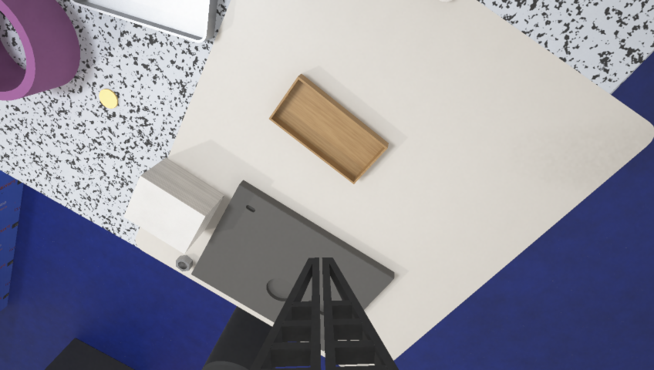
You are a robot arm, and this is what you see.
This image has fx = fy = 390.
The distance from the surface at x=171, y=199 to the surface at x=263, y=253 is 10.7 cm.
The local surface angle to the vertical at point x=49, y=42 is 0°.
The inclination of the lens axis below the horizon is 60°.
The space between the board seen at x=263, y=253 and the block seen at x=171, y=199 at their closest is 0.9 cm.
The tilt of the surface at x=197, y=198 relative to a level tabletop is 90°.
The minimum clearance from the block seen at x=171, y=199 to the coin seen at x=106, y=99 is 6.4 cm.
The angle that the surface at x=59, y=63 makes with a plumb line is 0°.
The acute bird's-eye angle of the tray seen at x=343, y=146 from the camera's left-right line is 36°.
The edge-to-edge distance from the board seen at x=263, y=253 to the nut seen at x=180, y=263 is 0.4 cm.
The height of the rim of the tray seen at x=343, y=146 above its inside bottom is 1.0 cm.
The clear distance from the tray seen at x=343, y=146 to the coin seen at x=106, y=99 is 15.1 cm.
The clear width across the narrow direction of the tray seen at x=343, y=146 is 4.2 cm.
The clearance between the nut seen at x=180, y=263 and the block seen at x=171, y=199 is 4.6 cm.
